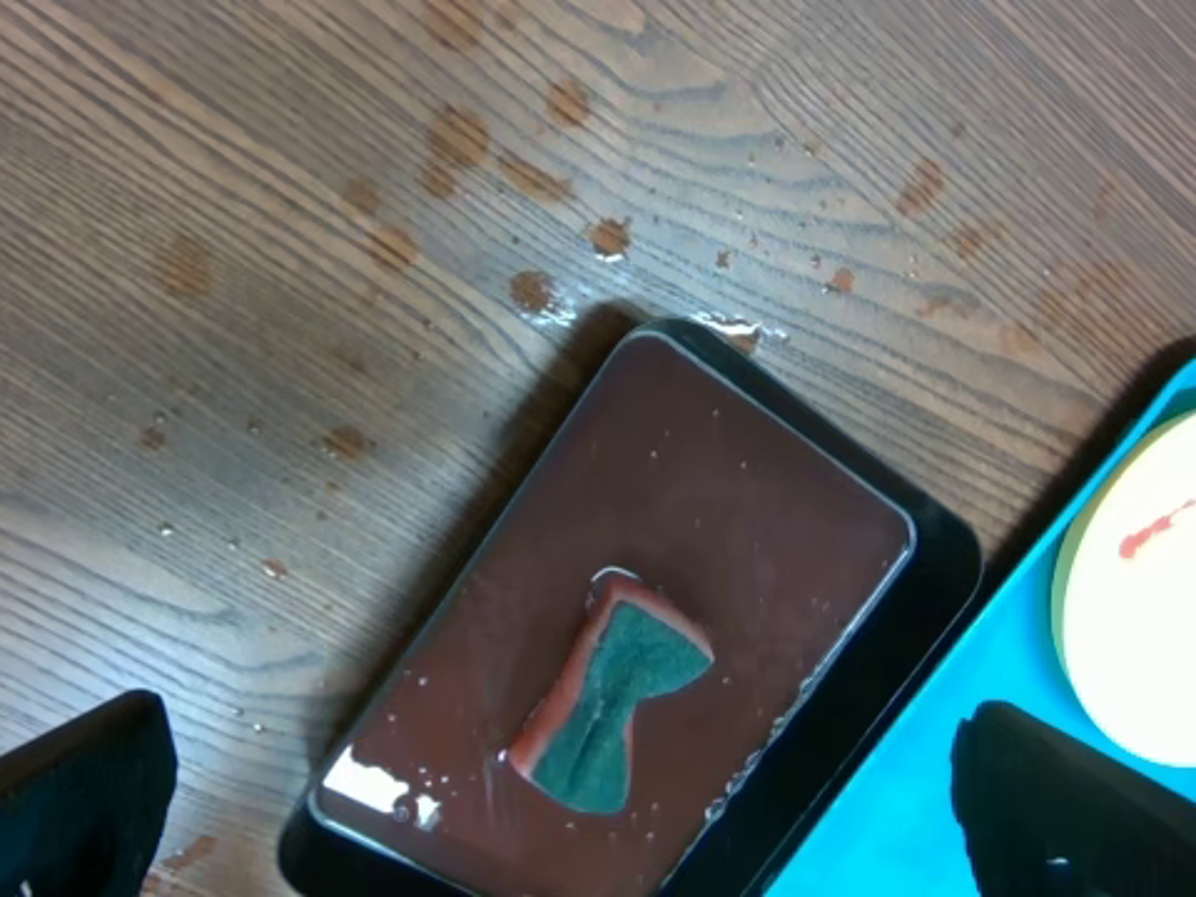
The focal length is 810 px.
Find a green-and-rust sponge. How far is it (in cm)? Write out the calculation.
Position in the image: (644, 651)
Opposite edges: (548, 792), (665, 601)
Apparent size = sqrt((665 - 548)**2 + (792 - 601)**2) = 224 px
True size ~ 9.3 cm
Distance from the camera = focal length * true size / apparent size = 810 * 9.3 / 224 = 33.6 cm
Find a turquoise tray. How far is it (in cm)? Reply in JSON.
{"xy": [880, 848], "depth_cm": 40.2}
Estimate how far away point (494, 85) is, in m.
0.301
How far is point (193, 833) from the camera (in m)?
0.344
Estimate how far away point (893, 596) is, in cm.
36.7
